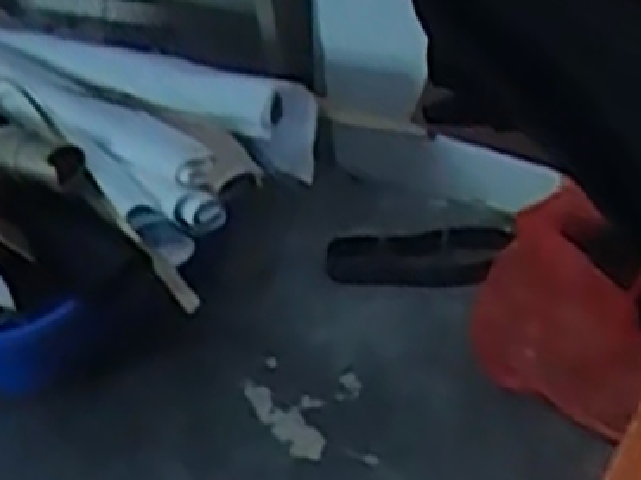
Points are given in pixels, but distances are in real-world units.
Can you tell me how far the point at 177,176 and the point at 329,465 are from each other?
0.357 metres

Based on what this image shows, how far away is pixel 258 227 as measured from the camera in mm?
1609

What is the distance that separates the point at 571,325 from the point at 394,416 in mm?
222

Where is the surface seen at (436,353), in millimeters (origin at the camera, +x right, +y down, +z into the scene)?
(131, 128, 1454)

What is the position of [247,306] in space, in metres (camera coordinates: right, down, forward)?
(-0.090, 0.082, 1.584)

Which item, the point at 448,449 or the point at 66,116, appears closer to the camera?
the point at 448,449

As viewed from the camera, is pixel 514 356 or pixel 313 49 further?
pixel 313 49

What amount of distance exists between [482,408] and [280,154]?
0.375 m

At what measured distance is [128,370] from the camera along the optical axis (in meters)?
1.319

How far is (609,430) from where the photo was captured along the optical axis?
1.280m

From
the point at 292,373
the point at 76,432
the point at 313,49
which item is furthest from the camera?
the point at 313,49

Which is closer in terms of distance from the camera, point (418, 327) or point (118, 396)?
point (118, 396)

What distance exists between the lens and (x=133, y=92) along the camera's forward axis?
1594 mm

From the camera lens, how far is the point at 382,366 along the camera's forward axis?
1.453 meters

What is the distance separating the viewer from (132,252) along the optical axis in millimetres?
1364

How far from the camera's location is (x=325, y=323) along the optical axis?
5.005 ft

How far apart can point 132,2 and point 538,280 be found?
923mm

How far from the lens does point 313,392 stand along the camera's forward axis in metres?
1.442

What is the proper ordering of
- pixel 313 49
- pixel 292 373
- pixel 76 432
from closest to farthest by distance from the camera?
1. pixel 76 432
2. pixel 292 373
3. pixel 313 49

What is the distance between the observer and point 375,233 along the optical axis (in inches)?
65.07

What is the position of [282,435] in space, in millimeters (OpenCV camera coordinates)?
(-42, 217, 1415)

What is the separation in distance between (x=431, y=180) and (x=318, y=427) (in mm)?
431

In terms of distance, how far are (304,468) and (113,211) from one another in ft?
1.144
